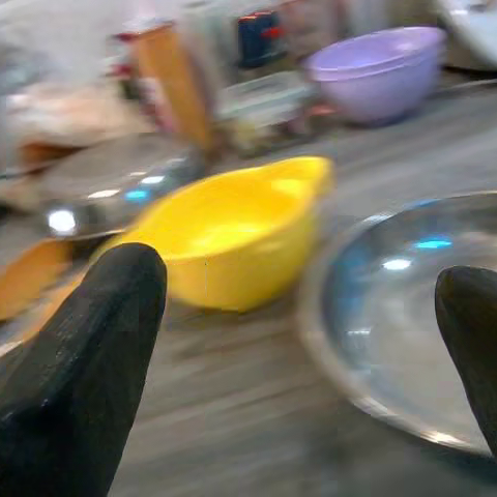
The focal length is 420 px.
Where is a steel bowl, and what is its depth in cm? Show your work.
Pixel: (92, 194)
Edges: (43, 213), (199, 153)
Span in the image = √((199 - 43)² + (213 - 153)²) = 167 px
True span ≈ 14.6 cm
Depth = focal length · true span / span in the image = 420 · 14.6 / 167 = 36.7 cm
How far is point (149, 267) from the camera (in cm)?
8.9
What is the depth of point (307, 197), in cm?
22.0
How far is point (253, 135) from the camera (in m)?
0.450
